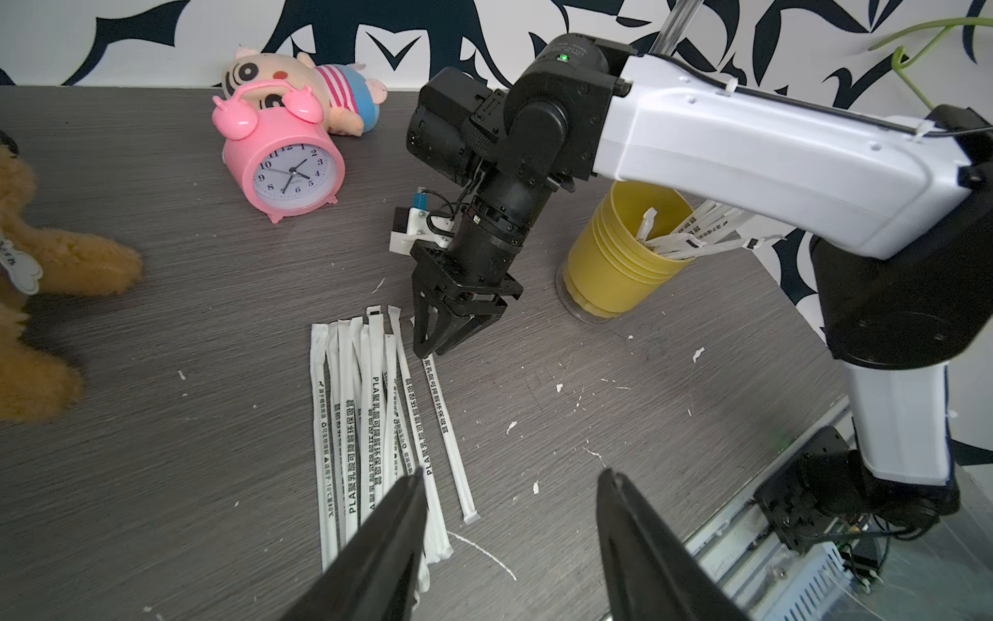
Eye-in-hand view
Along the gripper's own axes, the pink alarm clock is offset from the fingertips by 23 cm left, 5 cm up and 31 cm forward.
The along-axis distance from the fingertips to the yellow cup works out to 29 cm.
Relative to the gripper, the yellow cup is on the right.
